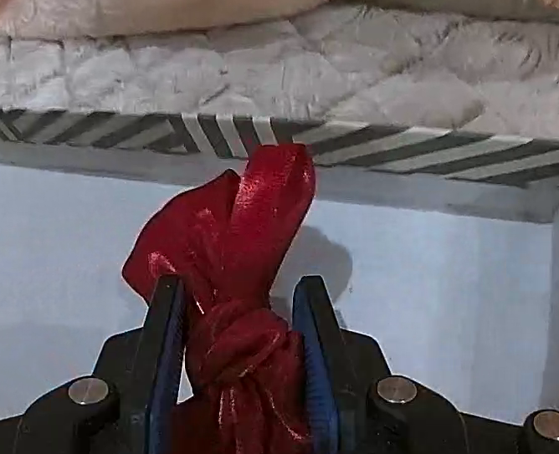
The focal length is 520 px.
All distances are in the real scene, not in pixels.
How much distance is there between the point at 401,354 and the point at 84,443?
8.8cm

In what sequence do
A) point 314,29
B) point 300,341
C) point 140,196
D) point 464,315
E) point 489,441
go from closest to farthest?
1. point 489,441
2. point 300,341
3. point 464,315
4. point 140,196
5. point 314,29

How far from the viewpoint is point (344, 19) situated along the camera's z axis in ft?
0.620

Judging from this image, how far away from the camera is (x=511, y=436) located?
0.075 m

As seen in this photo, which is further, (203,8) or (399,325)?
(203,8)

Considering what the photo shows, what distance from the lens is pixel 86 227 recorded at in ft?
0.555

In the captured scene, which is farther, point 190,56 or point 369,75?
point 190,56

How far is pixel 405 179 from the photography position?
136mm

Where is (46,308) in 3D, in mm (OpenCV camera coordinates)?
(-77, 29, 160)

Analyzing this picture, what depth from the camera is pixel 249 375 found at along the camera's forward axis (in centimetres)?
10.6

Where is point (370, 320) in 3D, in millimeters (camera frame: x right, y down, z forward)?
(25, 26, 137)

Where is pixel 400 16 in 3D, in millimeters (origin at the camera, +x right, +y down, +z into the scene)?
(48, -79, 183)

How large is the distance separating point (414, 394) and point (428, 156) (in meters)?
0.065

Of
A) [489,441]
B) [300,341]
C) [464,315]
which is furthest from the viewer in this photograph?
[464,315]

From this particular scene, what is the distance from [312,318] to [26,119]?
0.387 ft

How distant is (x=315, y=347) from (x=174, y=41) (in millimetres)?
160

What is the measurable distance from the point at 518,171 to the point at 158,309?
0.091 m

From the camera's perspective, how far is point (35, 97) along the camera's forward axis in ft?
0.706

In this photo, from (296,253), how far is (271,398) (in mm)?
57

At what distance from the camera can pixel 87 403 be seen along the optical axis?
73 millimetres

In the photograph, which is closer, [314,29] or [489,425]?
[489,425]

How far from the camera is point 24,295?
16.4cm

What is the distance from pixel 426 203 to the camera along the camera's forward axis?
141mm
